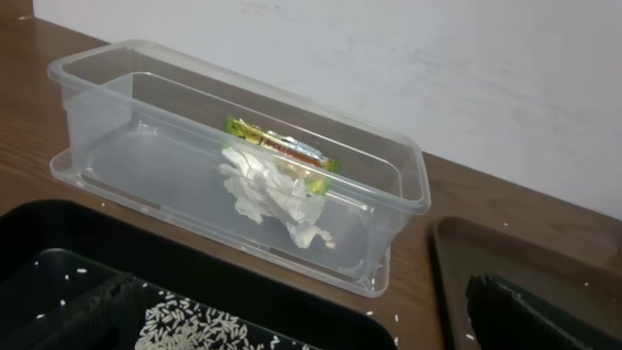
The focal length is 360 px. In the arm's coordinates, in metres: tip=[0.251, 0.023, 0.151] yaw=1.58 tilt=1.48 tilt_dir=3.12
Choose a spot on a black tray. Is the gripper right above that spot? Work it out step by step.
Black tray: at (54, 234)
Where the gripper would land: below the picture
Gap right in the picture ≈ -0.142 m
Gap up in the picture ≈ 0.130 m
Picture right, in the arm's axes = (cos(yaw), sin(yaw)) = (cos(1.58), sin(1.58)) = (-0.009, 1.000)
Picture up, in the arm's axes = (-sin(yaw), cos(yaw)) = (-1.000, -0.009)
Move = gap right * picture right + gap up * picture up = -0.142 * (-0.009, 1.000) + 0.130 * (-1.000, -0.009) = (-0.129, -0.143) m
Target = tip + move = (0.251, 0.023) + (-0.129, -0.143) = (0.122, -0.120) m
Length of the move = sqrt((-0.129)^2 + (-0.143)^2) = 0.193 m
Lined up (within 0.02 m)? 0.193 >= 0.02, so no
